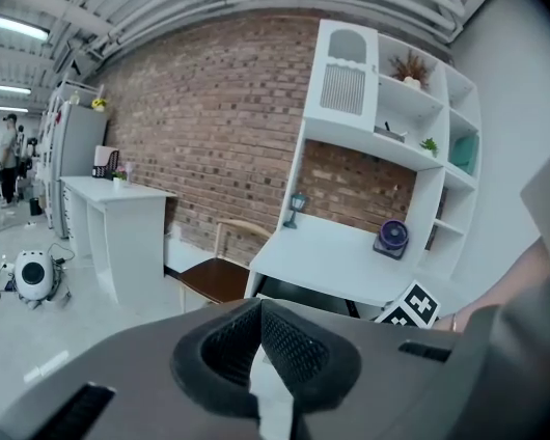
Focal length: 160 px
[request] closer to camera: the point at (304, 190) or the point at (271, 336)?
[reply] The point at (271, 336).
[request] closer to camera: the point at (323, 257) or the point at (280, 186)?
[reply] The point at (323, 257).
[request] Tell me the distance from the camera to the point at (275, 95).
[reply] 86.8 cm.
[request] I need to know if the point at (263, 131) is closer than 50 cm to the camera.
[reply] No.
